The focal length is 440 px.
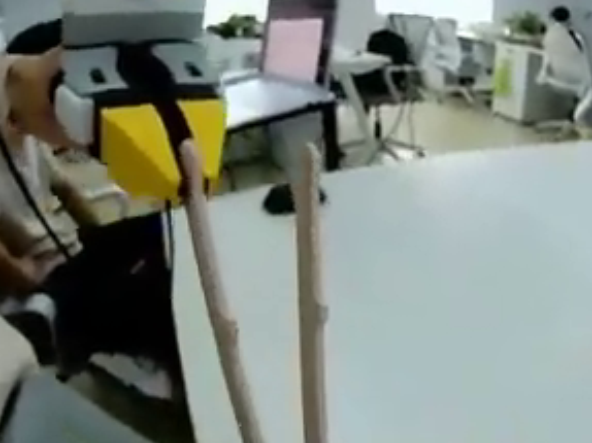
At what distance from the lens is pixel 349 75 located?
2.22 m

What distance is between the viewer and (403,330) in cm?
42.7

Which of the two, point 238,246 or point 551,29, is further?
point 551,29

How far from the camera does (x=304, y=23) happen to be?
3.001ft

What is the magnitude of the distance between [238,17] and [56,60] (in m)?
2.99

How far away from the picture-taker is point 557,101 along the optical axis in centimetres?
343.3

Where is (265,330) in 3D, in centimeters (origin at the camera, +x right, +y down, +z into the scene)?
(-3.3, 11.4, 44.7)

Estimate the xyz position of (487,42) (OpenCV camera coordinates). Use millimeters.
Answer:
(1807, -1840, 3741)

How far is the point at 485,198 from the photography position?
2.213 ft

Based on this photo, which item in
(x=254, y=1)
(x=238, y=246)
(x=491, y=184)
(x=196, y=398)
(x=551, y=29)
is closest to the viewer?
(x=196, y=398)

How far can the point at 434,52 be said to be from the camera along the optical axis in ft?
13.88

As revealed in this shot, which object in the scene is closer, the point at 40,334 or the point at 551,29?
the point at 40,334

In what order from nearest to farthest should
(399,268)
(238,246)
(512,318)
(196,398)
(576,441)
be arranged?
(576,441)
(196,398)
(512,318)
(399,268)
(238,246)

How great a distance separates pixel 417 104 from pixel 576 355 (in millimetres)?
4138

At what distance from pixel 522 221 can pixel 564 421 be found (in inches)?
14.47

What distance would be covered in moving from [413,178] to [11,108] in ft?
2.13

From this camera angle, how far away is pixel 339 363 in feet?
1.30

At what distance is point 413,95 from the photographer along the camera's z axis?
245.4 centimetres

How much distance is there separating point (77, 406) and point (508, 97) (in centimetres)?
417.6

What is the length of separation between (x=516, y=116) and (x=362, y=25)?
6.766 feet

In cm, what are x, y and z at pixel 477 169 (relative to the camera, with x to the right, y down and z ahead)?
(34.3, -11.0, 78.5)

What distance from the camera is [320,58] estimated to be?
2.858 ft

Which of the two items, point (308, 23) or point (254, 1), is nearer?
point (308, 23)
